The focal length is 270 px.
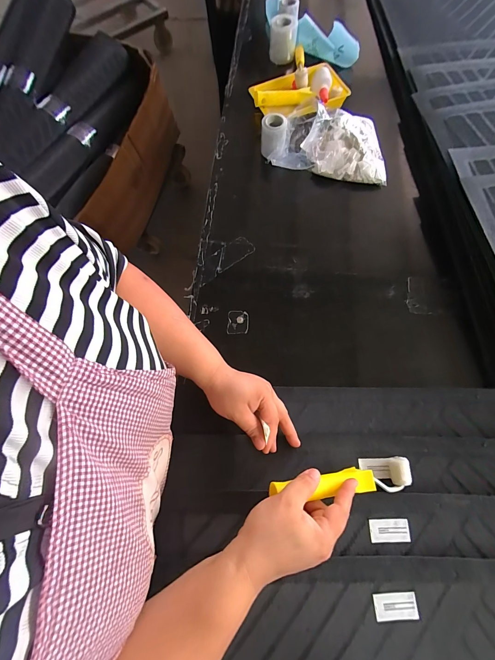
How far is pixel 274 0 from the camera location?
2.065ft

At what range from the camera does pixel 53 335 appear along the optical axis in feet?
0.626

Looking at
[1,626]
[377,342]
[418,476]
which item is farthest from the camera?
[377,342]

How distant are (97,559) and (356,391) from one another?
0.362 meters

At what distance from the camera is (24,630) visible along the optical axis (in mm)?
162

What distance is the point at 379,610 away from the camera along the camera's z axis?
1.083 ft

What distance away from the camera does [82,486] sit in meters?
0.197

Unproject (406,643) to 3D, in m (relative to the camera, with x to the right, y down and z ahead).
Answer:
(0.187, 0.367, 0.321)

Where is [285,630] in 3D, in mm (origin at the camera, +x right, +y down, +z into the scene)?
(45, 354, 325)

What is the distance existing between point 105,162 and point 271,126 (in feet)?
2.791

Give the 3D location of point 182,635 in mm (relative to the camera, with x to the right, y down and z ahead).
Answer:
(-55, 261, 237)

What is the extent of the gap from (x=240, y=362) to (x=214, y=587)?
0.877 feet

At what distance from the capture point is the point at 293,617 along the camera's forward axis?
1.077 feet

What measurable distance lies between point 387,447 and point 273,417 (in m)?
0.181

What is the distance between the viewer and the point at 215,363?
15.02 inches

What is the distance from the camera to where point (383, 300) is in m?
0.471

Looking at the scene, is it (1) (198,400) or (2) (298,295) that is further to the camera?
(2) (298,295)

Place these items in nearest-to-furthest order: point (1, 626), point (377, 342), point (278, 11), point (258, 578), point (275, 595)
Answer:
point (1, 626) < point (258, 578) < point (275, 595) < point (377, 342) < point (278, 11)

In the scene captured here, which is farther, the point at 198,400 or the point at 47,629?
the point at 198,400

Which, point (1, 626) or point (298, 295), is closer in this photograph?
point (1, 626)

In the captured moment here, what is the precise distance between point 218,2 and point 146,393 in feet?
5.473

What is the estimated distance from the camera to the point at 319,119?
0.470 meters

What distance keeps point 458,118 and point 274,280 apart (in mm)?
496
